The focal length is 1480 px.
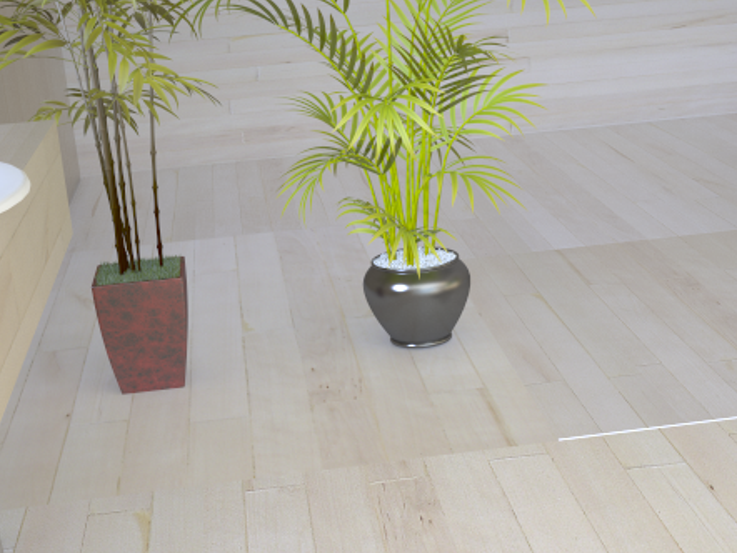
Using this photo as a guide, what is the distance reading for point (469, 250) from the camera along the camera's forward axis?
17.9 feet

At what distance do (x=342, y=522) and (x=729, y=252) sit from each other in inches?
113

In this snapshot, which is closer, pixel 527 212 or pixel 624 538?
pixel 624 538

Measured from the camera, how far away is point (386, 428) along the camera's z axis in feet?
9.94

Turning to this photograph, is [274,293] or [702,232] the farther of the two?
[702,232]

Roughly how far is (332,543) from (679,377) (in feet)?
5.54

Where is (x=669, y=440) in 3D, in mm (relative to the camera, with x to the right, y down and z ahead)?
(585, 319, 2833)

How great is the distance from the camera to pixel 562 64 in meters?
7.65

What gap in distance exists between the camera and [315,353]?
355 cm

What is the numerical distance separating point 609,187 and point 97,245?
2156mm

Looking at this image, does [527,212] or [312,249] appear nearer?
[312,249]

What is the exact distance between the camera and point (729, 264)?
4.98 m

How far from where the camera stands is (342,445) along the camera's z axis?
296 cm

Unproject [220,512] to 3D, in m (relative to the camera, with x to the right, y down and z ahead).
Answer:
(-0.27, 0.43, 2.70)

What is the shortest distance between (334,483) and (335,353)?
0.79 meters

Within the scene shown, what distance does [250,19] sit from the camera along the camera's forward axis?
7431 millimetres

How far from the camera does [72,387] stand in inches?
137

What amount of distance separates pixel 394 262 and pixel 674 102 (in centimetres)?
461

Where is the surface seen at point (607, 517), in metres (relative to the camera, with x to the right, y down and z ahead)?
(0.41, 0.42, 2.53)

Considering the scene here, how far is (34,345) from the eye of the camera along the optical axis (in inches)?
151

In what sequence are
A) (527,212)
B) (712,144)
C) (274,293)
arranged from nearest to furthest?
(274,293) < (527,212) < (712,144)

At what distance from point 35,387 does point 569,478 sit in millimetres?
1403

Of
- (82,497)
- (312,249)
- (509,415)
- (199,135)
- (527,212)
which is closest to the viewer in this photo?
(82,497)
